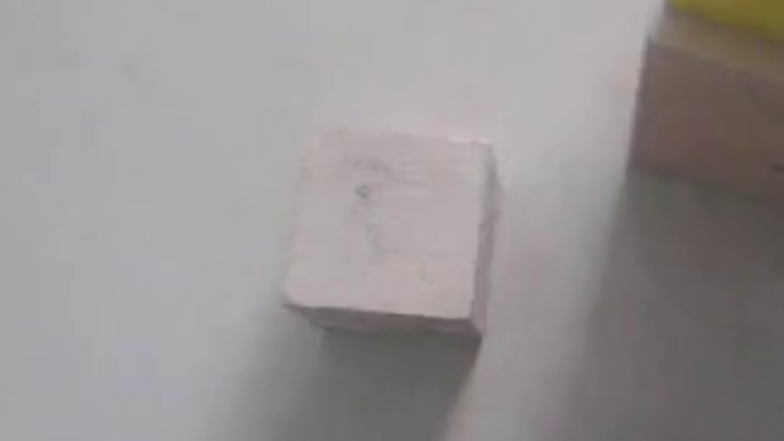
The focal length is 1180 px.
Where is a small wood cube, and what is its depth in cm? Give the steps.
Position in the image: (392, 238)
Edges: (296, 224), (491, 242)
Size in the image = sqrt((491 - 296)^2 + (242 - 224)^2) = 196 px
Physical size: about 4.1 cm
Depth = focal length * physical size / size in the image = 1180 * 4.1 / 196 = 24.7 cm
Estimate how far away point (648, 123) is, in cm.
25.2
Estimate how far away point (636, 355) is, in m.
0.279
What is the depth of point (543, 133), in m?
0.290
